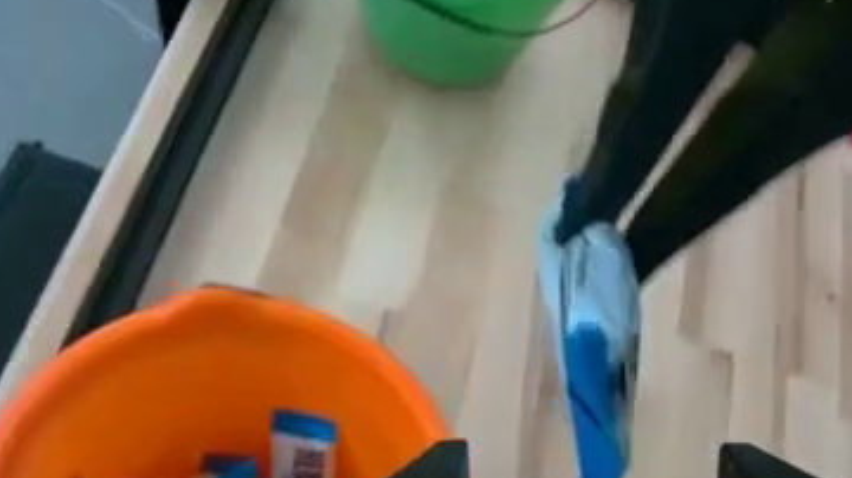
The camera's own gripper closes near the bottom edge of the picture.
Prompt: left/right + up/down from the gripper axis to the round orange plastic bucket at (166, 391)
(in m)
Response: 0.161 meters left, 0.073 meters down

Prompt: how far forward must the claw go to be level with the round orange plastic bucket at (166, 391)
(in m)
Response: 0.196 meters

